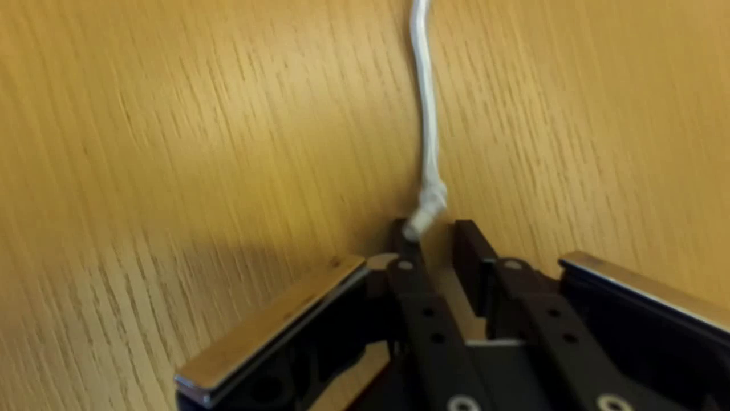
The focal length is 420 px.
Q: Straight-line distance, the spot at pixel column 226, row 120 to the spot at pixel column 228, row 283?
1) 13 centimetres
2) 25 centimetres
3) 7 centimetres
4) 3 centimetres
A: 3
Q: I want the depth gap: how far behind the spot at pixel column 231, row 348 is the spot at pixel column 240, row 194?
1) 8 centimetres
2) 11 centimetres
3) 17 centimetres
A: 1
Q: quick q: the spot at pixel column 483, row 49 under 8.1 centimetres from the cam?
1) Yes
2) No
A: 2
